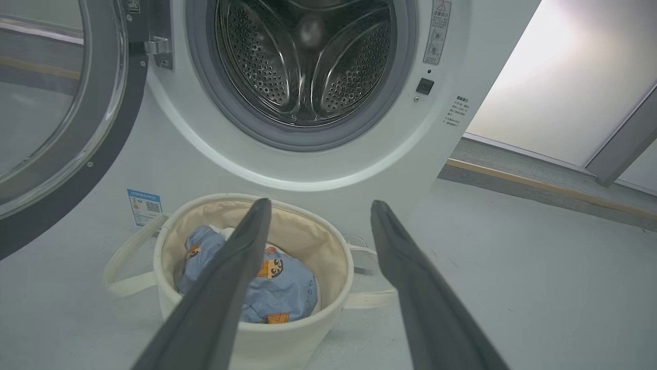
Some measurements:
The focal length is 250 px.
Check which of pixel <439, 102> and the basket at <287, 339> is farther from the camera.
The more distant is pixel <439, 102>.
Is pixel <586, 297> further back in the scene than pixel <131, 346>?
yes
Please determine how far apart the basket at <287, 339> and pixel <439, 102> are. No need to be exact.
About 41cm, straight-line.
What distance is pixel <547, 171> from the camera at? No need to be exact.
Roughly 138cm.
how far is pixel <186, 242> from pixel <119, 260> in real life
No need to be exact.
Looks like 10cm.
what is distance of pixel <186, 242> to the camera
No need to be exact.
42cm.
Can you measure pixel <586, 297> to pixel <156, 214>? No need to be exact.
My estimate is 131cm.
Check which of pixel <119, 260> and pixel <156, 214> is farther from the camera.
Probably pixel <156, 214>.
